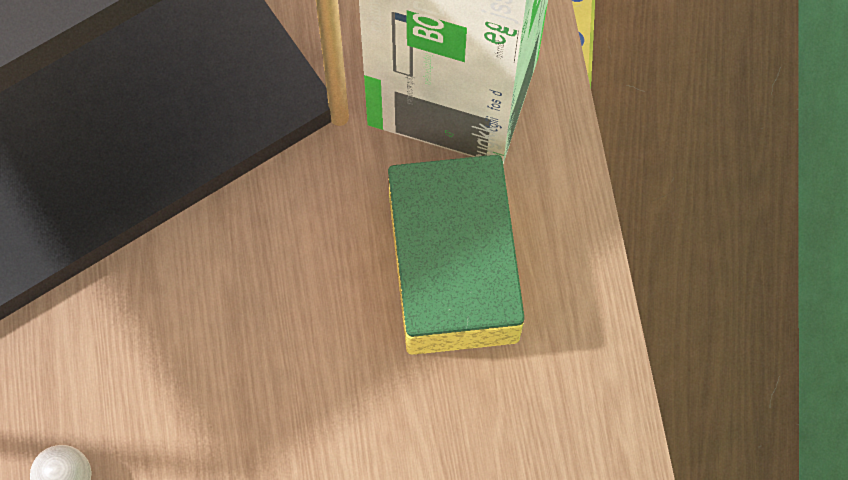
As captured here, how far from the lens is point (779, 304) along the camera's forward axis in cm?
141.4

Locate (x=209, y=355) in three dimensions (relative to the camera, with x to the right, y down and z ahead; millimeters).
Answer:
(-107, 58, 772)

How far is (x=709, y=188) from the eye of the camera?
4.764ft

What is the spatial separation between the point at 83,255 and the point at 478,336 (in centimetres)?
20.1

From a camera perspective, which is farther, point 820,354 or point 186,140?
point 820,354

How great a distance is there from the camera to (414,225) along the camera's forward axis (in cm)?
75.5

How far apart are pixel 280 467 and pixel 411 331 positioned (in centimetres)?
9.4

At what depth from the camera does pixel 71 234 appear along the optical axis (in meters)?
0.776

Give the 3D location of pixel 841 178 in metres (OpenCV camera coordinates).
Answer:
(0.348, -0.051, 1.291)

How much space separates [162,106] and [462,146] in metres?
0.156

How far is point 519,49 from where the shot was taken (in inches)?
26.91

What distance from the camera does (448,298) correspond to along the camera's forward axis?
0.742m

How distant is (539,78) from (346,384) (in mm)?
195

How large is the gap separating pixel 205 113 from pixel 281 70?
1.79 inches

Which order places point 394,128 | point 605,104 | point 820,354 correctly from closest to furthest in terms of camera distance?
point 394,128 → point 820,354 → point 605,104

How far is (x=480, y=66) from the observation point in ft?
2.324

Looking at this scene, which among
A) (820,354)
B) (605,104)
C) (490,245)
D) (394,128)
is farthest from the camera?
(605,104)

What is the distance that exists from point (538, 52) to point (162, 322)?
0.240m

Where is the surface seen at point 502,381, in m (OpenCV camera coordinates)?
(0.039, 0.070, 0.769)

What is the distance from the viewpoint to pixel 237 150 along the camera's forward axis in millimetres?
792

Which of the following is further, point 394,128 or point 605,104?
point 605,104

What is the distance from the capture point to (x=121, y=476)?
2.466ft

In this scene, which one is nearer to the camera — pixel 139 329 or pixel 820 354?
pixel 139 329
